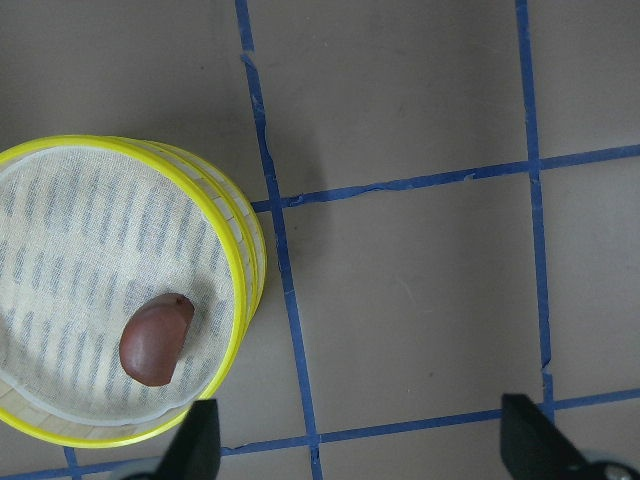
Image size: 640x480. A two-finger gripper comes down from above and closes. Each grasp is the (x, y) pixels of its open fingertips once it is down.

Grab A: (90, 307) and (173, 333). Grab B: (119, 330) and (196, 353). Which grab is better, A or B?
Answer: B

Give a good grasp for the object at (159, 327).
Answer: [[118, 320], [202, 344]]

